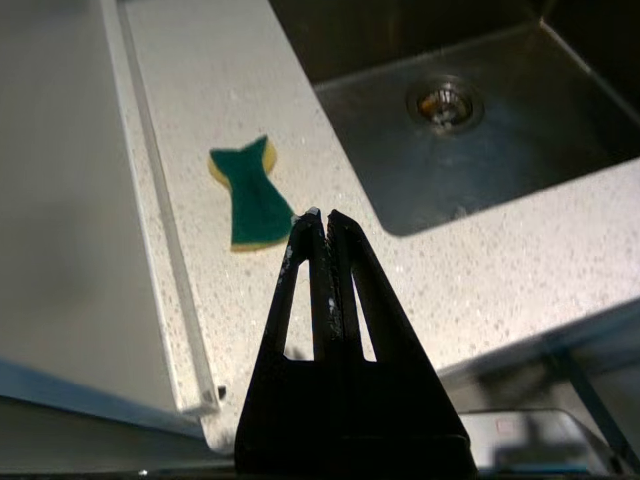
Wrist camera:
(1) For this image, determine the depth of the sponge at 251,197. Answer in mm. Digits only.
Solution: 331
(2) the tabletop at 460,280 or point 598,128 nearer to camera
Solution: tabletop at 460,280
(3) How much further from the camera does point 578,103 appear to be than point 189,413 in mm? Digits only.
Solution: 432
